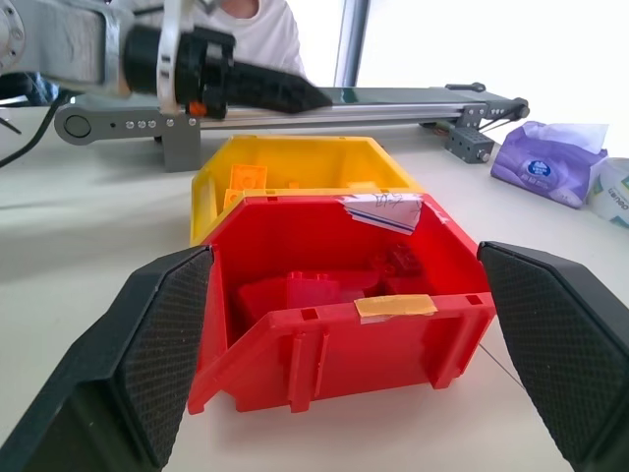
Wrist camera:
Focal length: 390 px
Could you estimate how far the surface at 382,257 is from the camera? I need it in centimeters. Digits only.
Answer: 30.6
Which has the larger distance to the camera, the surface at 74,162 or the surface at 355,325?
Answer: surface at 74,162
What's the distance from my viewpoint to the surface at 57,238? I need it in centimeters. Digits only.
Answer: 33.5
